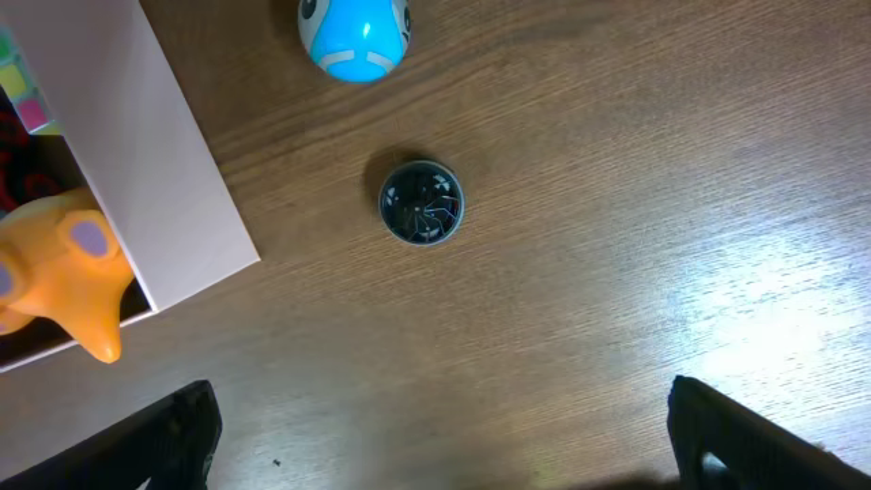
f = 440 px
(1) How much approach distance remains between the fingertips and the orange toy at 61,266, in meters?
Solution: Approx. 0.129 meters.
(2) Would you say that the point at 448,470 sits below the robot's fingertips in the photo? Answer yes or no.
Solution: Yes.
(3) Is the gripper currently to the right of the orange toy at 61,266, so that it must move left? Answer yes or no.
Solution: Yes.
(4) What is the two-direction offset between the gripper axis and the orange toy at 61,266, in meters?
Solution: Left: 0.194 meters and down: 0.034 meters.
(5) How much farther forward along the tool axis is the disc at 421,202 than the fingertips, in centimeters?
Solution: Approx. 18.1 centimeters.
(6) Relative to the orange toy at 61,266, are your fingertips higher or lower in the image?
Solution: Lower.
